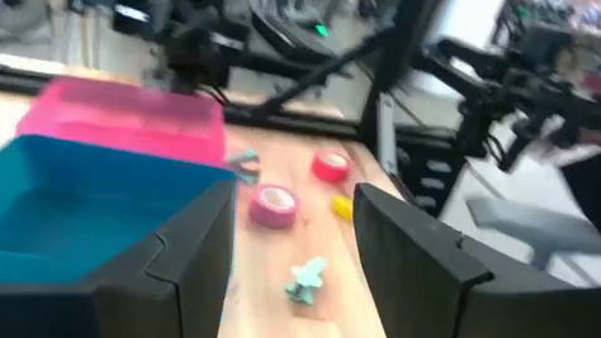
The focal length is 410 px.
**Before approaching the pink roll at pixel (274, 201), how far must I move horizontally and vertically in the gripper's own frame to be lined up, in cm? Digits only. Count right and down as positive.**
[0.9, 18.7]

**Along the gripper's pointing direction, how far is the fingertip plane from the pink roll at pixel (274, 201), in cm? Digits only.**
32.0

